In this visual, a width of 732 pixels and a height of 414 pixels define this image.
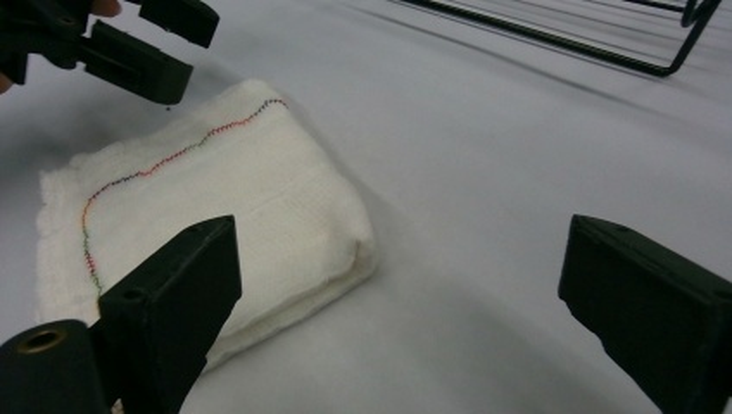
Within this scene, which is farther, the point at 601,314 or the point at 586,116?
the point at 586,116

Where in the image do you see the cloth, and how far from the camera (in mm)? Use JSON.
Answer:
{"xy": [214, 199], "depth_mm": 165}

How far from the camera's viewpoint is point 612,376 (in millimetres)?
114

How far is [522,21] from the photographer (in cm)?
23.0

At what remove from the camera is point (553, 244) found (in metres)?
0.14

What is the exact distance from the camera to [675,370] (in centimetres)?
6.3

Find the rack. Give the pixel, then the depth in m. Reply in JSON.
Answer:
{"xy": [570, 33], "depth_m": 0.214}

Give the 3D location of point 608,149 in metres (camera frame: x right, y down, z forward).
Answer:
(0.107, -0.025, 0.164)

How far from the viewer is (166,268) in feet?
0.23

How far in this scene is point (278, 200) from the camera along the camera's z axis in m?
0.16

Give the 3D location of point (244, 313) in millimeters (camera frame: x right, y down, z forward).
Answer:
(-42, 37, 130)

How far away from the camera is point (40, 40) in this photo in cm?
15.1

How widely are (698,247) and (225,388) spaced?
0.574 ft

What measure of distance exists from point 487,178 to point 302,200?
0.266 ft

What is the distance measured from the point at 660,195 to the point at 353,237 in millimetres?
122

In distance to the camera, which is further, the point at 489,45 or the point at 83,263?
the point at 489,45

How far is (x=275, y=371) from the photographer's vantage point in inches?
5.22

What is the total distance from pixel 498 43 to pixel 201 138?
176 mm

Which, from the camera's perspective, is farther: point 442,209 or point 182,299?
point 442,209
